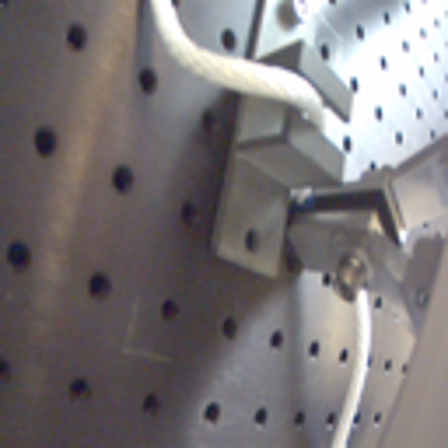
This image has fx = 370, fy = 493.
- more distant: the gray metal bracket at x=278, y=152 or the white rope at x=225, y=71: The gray metal bracket
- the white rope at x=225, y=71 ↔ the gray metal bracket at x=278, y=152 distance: 2.9 cm
